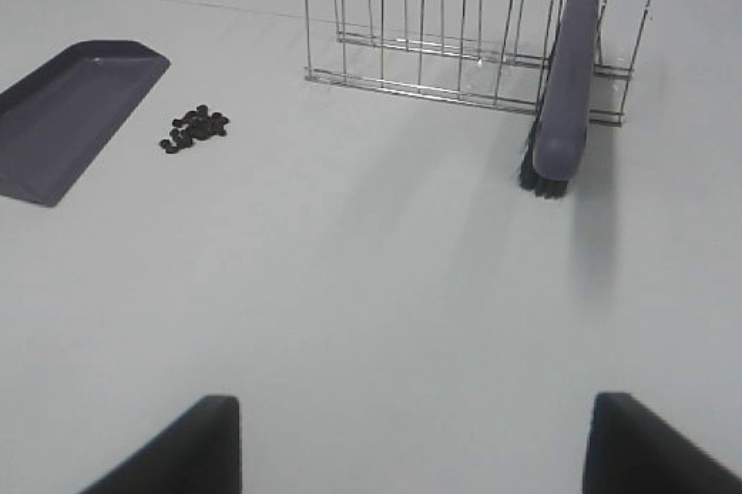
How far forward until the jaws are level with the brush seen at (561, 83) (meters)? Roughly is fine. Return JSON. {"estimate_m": 0.38}
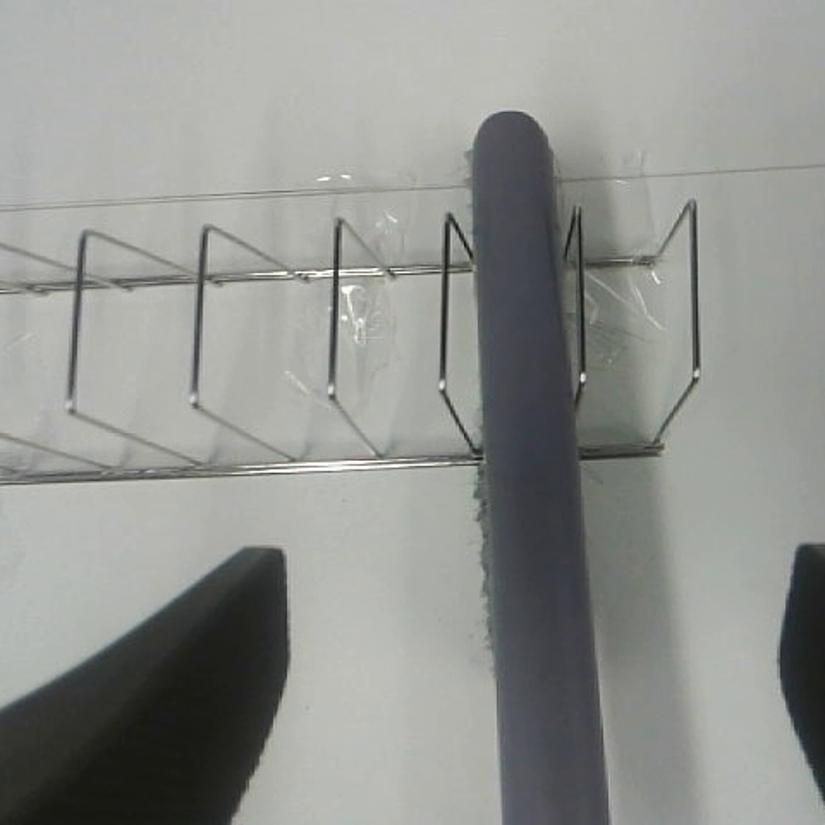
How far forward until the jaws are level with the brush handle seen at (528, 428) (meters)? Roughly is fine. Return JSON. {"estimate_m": 0.13}
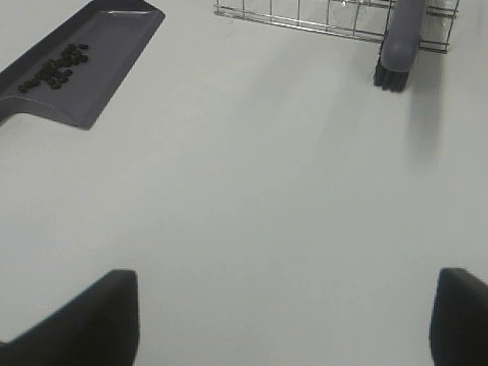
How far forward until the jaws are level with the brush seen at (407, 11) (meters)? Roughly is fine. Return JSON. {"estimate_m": 0.39}
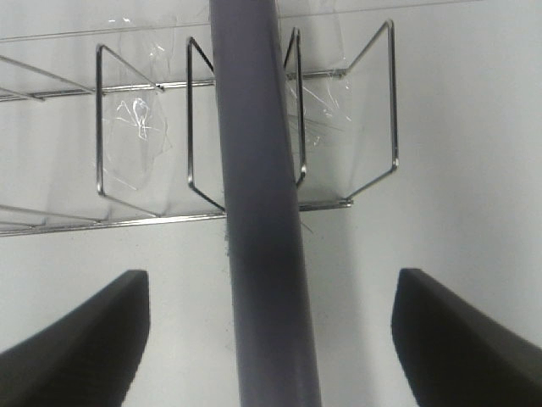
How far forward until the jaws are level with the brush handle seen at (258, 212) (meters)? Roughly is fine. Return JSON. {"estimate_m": 0.04}
